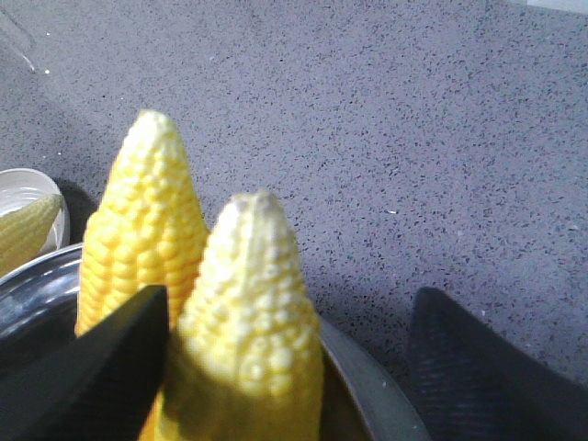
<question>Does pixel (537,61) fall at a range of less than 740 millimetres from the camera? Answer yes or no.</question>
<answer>yes</answer>
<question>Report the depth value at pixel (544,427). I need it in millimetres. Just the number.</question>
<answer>63</answer>
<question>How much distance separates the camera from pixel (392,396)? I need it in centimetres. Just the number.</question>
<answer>15</answer>
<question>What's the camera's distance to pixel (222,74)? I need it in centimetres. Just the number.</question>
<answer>46</answer>
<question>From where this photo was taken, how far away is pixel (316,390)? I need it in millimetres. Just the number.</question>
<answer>114</answer>
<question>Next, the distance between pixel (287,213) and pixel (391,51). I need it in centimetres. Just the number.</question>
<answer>17</answer>
